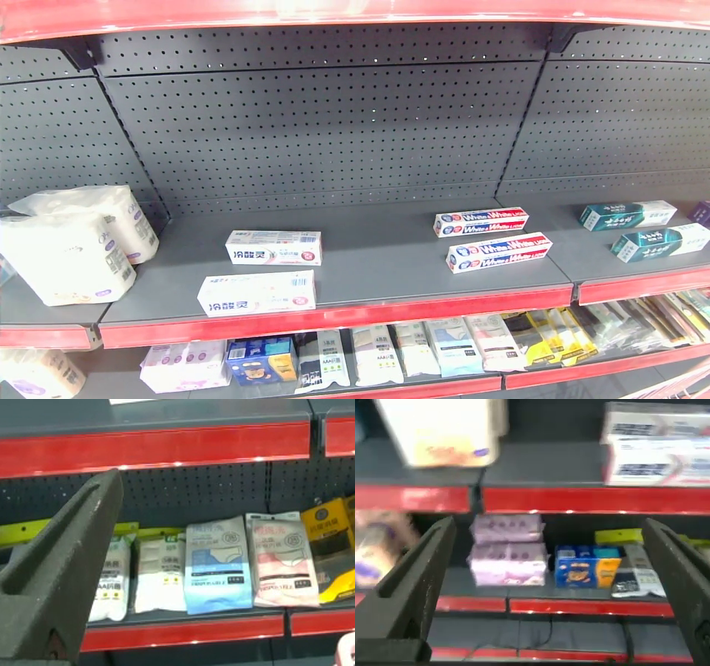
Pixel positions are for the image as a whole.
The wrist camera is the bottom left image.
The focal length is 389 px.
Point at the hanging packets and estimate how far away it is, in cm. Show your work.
Location: (215, 565)
Edge pixels: (185, 568), (247, 561)
Size in the image = sqrt((247 - 185)^2 + (568 - 561)^2) = 62 px
Actual size ≈ 11.6 cm
Depth = focal length * actual size / size in the image = 389 * 11.6 / 62 = 72.8 cm
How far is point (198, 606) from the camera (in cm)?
68.5
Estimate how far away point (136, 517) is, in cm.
85.4
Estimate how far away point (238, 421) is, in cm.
39.1
